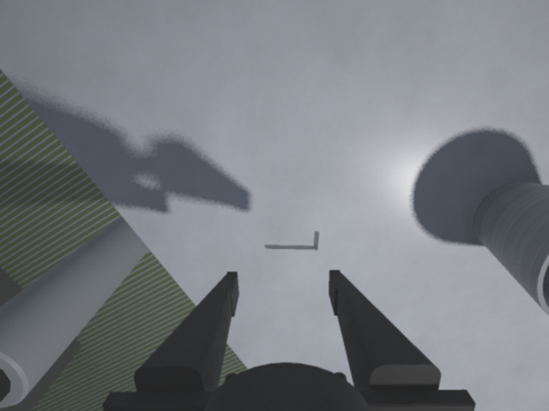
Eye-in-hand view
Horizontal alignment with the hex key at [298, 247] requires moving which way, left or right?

right

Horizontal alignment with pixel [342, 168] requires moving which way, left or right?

right

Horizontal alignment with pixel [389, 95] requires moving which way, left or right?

right

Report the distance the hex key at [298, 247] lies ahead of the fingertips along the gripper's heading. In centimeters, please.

8.3

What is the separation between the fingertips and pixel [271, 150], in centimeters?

10.8

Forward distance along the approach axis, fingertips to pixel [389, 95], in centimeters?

8.2

